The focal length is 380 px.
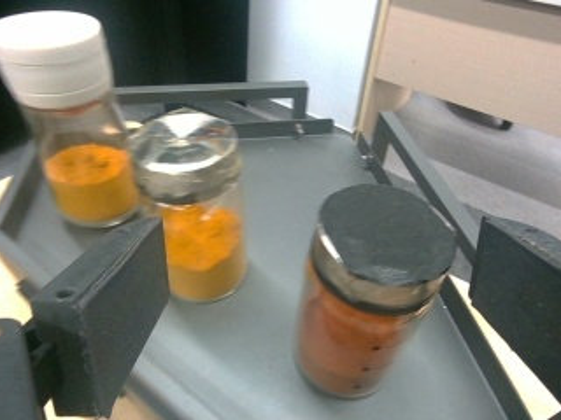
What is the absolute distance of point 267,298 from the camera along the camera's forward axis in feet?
0.810

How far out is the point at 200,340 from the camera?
22.4 cm

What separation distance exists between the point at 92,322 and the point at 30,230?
0.838 feet

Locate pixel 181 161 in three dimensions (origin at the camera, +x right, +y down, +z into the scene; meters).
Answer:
(-0.047, -0.023, 0.183)

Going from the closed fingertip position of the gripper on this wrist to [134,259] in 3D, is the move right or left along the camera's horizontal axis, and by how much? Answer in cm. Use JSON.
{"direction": "left", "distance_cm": 4.1}

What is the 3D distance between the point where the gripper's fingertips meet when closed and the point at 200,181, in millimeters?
91

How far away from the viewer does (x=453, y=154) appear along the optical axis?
186.7 centimetres

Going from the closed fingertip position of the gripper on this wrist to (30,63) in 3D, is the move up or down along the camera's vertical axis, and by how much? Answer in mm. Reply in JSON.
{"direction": "up", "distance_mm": 84}

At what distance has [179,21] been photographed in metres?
1.498

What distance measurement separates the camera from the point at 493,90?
56.16 inches

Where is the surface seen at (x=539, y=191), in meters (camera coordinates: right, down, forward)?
(1.154, -0.082, 1.672)

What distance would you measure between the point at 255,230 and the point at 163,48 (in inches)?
56.39

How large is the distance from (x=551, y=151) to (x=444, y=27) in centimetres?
100.0

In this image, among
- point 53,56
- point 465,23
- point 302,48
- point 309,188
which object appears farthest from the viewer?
point 302,48

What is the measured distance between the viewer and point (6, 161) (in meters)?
1.456

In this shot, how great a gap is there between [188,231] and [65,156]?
0.104 meters

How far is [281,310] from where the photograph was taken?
241 millimetres

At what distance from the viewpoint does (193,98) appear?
1.312ft

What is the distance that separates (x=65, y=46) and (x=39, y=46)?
1.2cm

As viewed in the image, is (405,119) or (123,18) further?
(405,119)

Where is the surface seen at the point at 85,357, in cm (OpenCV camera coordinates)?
(-3.3, 2.5, 6.5)

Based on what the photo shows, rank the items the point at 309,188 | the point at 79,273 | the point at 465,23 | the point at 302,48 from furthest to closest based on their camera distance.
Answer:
the point at 302,48
the point at 465,23
the point at 309,188
the point at 79,273

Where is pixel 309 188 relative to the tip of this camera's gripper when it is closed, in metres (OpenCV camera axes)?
(0.014, -0.026, 0.217)

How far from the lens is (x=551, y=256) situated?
7.4 cm

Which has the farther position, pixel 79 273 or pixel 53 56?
pixel 53 56

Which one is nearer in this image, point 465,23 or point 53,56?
point 53,56

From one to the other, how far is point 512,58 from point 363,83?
59.3cm
